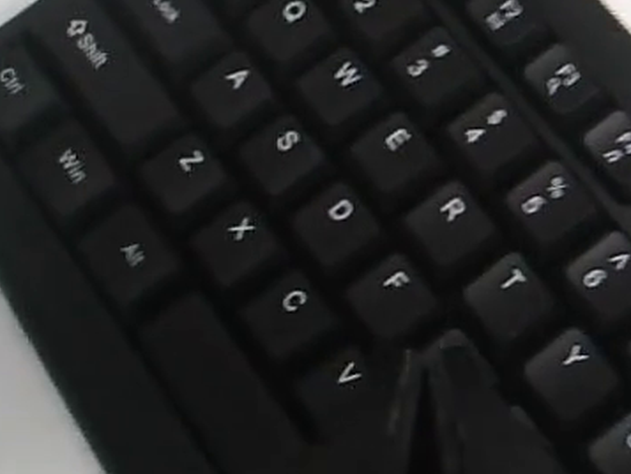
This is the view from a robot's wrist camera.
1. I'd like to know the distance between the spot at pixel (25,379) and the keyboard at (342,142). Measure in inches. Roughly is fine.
3 inches
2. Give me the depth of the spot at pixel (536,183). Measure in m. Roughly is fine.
0.17 metres
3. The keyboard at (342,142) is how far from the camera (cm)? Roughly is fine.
19 centimetres
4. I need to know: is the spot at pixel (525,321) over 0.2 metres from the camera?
no
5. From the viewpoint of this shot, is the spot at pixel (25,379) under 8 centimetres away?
no
